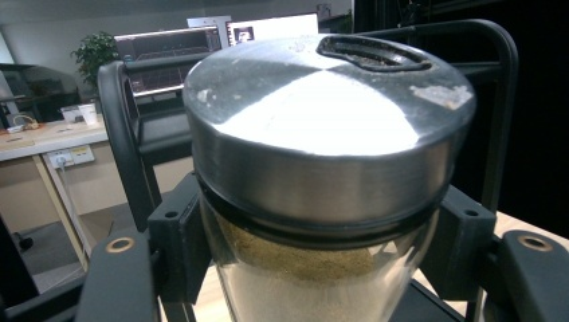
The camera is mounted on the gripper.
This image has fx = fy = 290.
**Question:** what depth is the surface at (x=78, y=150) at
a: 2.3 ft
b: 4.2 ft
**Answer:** b

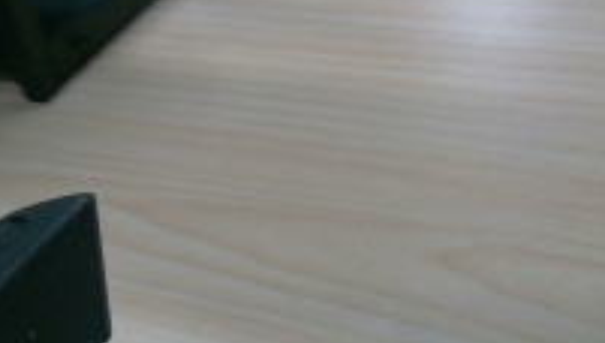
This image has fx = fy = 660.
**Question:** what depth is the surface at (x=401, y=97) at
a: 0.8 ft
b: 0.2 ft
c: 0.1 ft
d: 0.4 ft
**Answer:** d

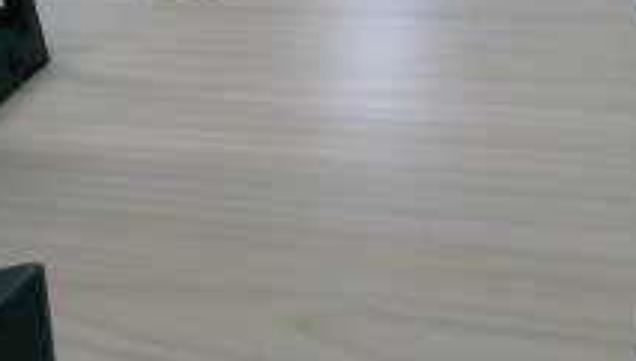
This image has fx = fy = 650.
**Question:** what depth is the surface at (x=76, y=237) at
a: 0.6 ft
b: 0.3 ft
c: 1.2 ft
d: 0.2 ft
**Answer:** b

